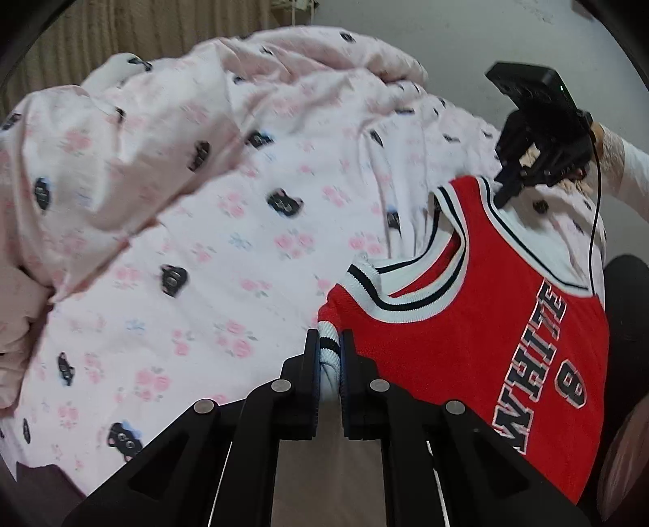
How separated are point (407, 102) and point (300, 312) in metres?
0.41

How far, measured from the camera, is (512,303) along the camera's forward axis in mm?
162

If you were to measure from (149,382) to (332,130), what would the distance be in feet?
1.00

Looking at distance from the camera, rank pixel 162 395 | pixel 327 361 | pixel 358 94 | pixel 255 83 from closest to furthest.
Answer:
pixel 327 361 < pixel 162 395 < pixel 255 83 < pixel 358 94

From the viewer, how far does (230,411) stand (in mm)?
68

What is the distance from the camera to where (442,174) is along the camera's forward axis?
0.905ft

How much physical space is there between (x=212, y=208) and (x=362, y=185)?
0.15m

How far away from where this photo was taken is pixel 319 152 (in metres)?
0.24

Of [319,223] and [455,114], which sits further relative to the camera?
[455,114]

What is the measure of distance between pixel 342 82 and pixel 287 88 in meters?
0.09

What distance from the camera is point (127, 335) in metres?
0.14

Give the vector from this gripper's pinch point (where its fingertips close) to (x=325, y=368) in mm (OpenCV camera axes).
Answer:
(1, 8, -25)

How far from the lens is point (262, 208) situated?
0.21 m

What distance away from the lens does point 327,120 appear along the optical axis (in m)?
0.27

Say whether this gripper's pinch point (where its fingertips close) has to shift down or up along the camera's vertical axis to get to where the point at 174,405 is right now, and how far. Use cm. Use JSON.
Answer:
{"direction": "down", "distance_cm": 5.2}

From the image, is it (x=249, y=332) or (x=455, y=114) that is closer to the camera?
(x=249, y=332)

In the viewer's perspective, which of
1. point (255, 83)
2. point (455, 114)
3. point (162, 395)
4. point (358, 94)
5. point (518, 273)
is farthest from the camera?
point (455, 114)

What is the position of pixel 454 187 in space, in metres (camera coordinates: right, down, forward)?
(0.115, -0.076, 0.190)

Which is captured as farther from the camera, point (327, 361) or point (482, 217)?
point (482, 217)

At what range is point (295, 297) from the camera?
0.17 meters

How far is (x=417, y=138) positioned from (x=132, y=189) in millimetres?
348

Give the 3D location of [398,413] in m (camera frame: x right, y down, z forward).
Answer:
(0.022, 0.041, 0.063)

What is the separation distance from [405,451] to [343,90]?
38.6 centimetres

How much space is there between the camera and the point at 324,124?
264 mm

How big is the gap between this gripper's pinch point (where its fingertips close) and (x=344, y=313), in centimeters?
1.9

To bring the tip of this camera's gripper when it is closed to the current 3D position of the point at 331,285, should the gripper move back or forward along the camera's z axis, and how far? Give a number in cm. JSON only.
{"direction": "forward", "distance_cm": 4.8}

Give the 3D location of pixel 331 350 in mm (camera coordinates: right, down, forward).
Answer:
(3, 35, 111)
